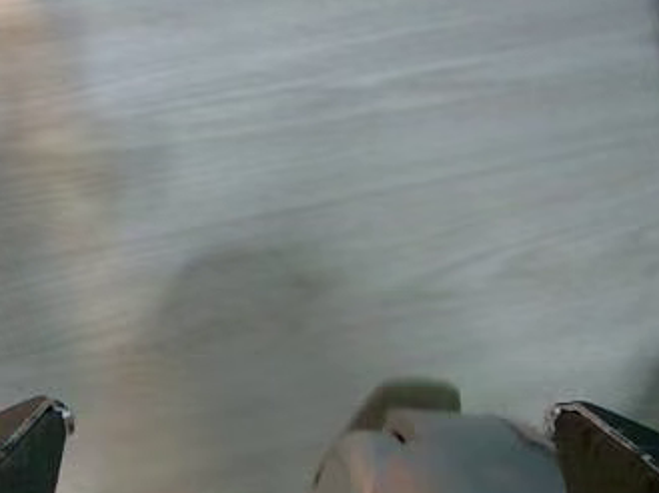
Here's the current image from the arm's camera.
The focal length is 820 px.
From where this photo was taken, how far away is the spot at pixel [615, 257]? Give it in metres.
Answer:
0.626 metres
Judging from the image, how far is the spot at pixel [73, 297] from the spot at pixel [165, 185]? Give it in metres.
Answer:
0.102 metres
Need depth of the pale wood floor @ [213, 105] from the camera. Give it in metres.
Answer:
0.599 metres
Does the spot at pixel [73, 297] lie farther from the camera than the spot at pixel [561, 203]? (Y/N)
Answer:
N
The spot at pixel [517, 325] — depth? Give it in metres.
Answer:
0.595 metres
